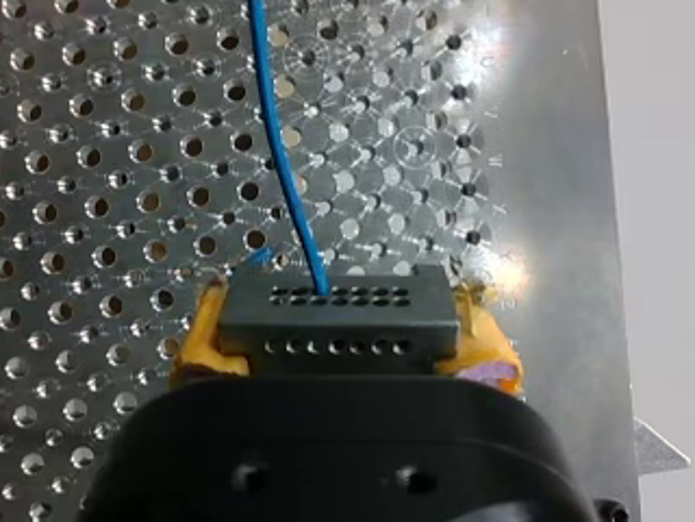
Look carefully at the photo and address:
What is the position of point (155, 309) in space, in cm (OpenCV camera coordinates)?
(-8.2, 2.1, 27.9)

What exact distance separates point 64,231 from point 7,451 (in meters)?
0.096

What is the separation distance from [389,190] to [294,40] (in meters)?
0.075

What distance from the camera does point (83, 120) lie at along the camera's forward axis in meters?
0.276

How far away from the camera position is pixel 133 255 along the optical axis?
0.915 feet

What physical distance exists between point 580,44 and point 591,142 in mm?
43

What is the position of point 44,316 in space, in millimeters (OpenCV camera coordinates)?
(-129, 24, 277)

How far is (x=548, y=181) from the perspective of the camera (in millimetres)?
293

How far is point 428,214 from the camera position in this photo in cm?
28.6

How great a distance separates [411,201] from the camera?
0.937 ft

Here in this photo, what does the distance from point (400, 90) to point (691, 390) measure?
19.1 cm

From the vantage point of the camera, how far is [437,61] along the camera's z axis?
0.938 ft

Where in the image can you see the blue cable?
(279, 142)

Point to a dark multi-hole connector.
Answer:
(335,309)

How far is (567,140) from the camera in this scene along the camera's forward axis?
0.964ft

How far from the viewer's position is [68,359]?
0.910ft
